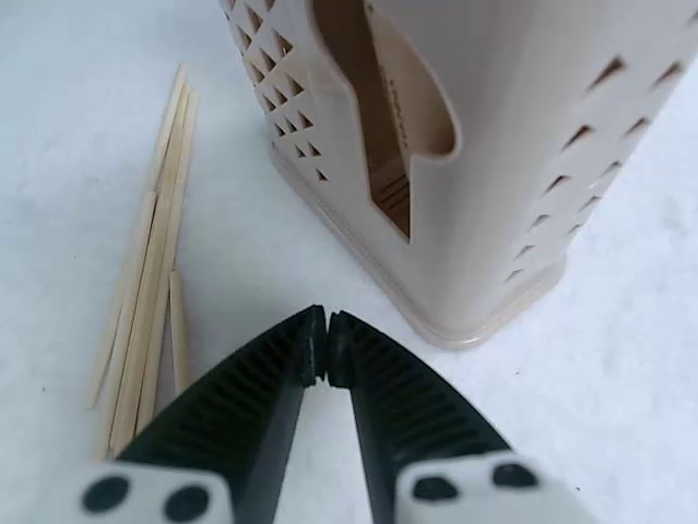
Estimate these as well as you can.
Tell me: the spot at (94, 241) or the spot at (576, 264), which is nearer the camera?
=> The spot at (576, 264)
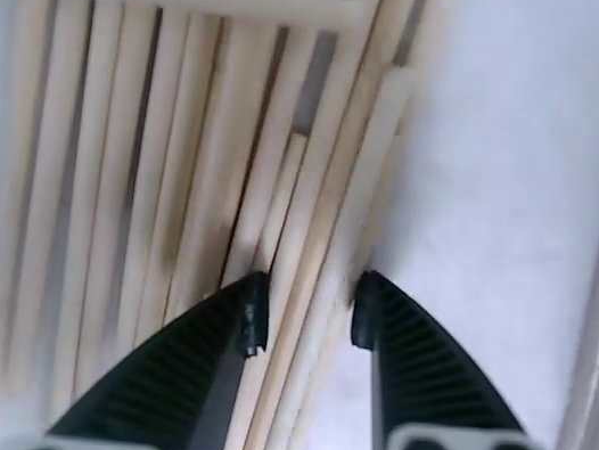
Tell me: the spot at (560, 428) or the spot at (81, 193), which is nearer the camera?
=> The spot at (81, 193)
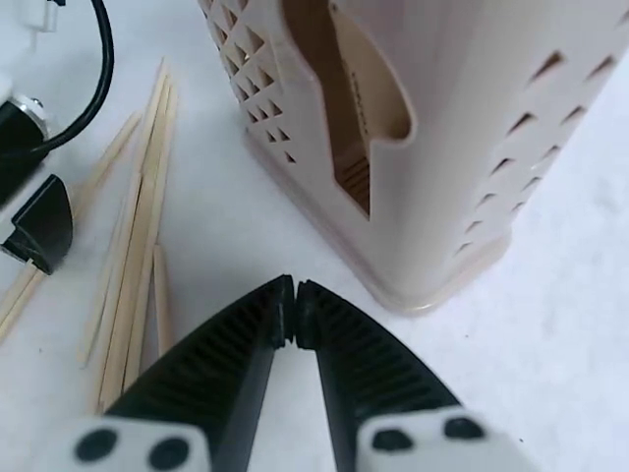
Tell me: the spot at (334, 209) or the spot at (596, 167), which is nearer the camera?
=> The spot at (334, 209)
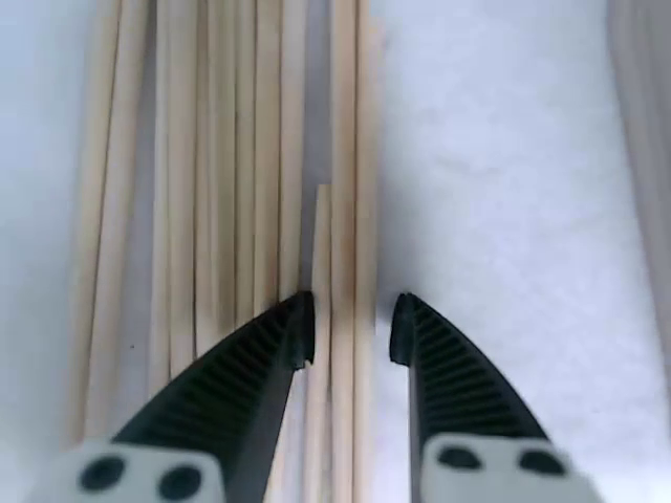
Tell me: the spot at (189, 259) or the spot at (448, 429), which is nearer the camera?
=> The spot at (448, 429)
